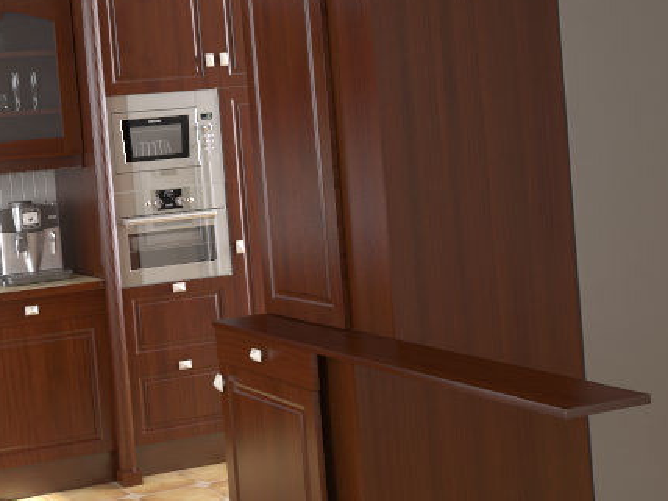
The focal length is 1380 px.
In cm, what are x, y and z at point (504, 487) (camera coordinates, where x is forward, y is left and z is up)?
(374, -44, -62)

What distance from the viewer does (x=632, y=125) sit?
12.7 ft

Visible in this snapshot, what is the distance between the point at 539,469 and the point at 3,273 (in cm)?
251

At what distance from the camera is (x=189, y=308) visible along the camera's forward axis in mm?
5563

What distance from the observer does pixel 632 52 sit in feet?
12.7

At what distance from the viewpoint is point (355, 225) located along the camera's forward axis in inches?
145

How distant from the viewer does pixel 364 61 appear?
3542 millimetres

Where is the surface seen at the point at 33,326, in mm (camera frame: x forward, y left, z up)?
(5261, 1159, -298)

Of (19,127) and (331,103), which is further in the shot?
(19,127)

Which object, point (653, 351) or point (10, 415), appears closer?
point (653, 351)

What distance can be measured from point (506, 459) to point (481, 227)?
0.62 meters

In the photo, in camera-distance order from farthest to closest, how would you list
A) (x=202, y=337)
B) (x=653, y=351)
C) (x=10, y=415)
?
1. (x=202, y=337)
2. (x=10, y=415)
3. (x=653, y=351)

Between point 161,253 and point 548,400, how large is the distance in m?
2.99

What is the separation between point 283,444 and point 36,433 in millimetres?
1817

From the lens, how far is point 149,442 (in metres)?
5.51

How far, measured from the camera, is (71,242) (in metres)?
5.74

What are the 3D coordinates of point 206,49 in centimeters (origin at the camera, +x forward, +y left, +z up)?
(554, 51, 82)

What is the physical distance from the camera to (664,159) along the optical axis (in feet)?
12.9

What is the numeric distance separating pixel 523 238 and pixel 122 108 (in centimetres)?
219

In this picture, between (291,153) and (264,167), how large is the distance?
201mm

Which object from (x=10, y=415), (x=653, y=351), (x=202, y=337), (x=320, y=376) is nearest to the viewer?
(x=320, y=376)

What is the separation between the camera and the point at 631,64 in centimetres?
387

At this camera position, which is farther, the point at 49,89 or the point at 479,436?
the point at 49,89
